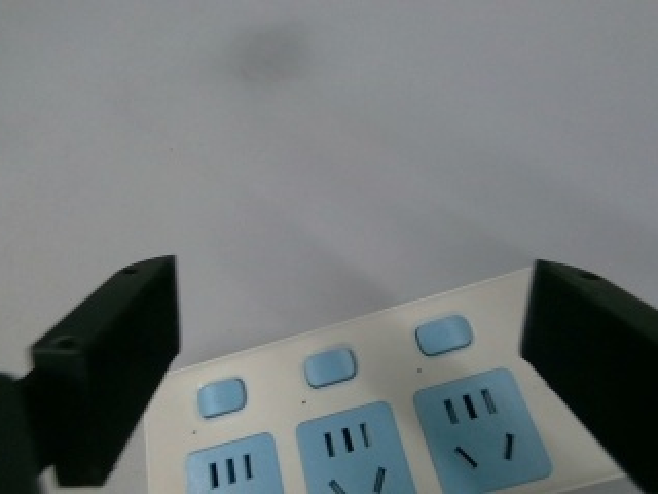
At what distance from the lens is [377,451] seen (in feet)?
0.480

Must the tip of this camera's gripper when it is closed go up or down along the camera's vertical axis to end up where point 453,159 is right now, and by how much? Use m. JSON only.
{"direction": "up", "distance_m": 0.049}

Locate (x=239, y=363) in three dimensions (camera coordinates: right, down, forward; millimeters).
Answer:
(-34, 44, 167)

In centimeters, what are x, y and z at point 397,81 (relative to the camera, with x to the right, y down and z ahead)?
(3.7, -9.0, 24.4)

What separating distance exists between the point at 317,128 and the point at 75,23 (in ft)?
0.747

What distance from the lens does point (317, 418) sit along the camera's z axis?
15.3cm

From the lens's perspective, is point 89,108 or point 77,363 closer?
point 77,363

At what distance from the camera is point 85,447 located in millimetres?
65

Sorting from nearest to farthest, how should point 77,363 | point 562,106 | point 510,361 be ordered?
point 77,363 → point 510,361 → point 562,106

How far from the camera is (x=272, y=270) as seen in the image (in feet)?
0.694

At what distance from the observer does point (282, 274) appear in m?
0.210

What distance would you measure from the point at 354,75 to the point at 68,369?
228 mm

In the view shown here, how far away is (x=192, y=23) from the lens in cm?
29.8

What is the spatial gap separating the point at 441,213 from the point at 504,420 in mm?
96

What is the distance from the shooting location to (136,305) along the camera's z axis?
0.077 m

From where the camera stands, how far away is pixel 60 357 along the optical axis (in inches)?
2.41

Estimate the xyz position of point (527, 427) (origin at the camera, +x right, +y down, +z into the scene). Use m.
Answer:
(0.062, 0.056, 0.143)

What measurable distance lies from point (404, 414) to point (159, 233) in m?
0.154

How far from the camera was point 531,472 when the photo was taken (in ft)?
0.451

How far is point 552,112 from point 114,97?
10.09 inches

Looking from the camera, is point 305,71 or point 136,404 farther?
point 305,71

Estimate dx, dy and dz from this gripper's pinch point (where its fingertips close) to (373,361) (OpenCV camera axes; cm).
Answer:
(1.3, 3.4, 4.6)

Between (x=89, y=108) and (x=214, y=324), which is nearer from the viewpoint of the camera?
(x=214, y=324)

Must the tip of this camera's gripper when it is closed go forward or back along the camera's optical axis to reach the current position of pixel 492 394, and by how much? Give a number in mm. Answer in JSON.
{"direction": "forward", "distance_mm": 36}

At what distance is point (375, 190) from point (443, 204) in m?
0.033

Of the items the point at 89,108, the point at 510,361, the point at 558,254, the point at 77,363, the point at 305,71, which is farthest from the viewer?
the point at 89,108

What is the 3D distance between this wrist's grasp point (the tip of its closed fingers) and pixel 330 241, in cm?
10.0
